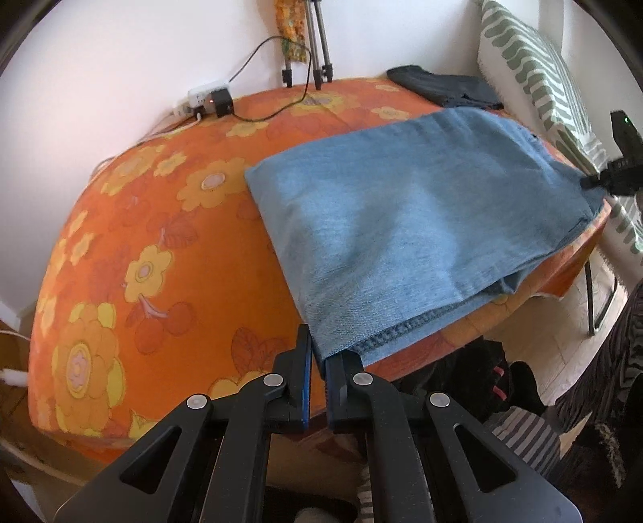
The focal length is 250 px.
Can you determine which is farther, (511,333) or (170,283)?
(511,333)

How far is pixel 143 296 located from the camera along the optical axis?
19.0cm

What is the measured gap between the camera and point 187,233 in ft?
0.745

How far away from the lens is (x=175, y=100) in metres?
0.421

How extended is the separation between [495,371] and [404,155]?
395 mm

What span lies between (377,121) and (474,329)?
33.7 centimetres

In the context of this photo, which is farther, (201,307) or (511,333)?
(511,333)

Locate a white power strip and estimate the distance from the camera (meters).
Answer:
(203, 97), 0.392 meters

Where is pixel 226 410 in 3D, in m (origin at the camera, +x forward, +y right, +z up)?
(0.065, -0.029, -0.046)

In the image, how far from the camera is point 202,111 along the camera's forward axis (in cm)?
42.1

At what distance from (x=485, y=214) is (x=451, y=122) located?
0.162 m

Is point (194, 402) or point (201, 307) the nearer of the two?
point (194, 402)

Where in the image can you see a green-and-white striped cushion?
(535, 68)

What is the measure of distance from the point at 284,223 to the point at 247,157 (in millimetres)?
181

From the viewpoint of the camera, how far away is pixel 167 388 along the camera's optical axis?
0.468 feet

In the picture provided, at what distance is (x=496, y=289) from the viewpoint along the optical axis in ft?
0.476

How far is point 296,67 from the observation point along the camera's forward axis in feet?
1.498

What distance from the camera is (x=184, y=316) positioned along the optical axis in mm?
175

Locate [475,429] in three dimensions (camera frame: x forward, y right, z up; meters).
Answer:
(0.047, 0.045, -0.046)
